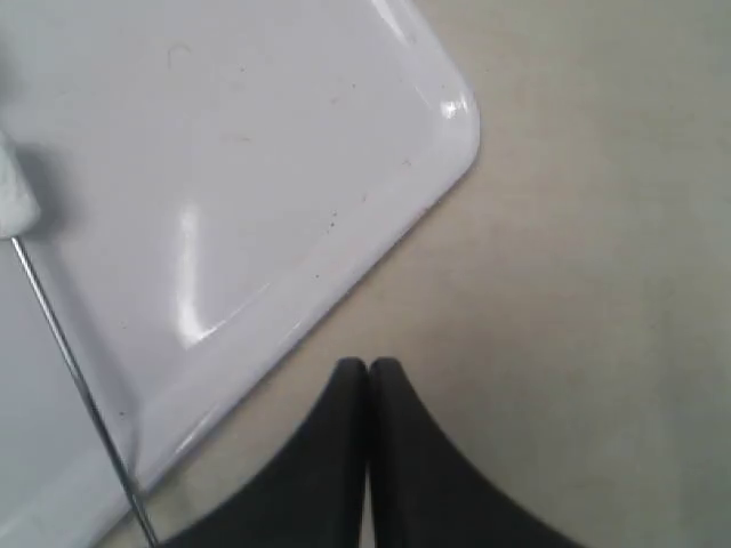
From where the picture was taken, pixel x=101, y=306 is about 16.8 cm away.
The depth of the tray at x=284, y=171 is 20.6 cm.
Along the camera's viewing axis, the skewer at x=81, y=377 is 16.2 cm out.
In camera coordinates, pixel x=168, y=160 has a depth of 18.4 cm.
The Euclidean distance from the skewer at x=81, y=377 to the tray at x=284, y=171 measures 9.4 cm.
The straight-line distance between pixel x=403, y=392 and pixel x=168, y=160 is 12.3 cm.
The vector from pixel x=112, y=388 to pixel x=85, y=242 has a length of 4.4 cm.
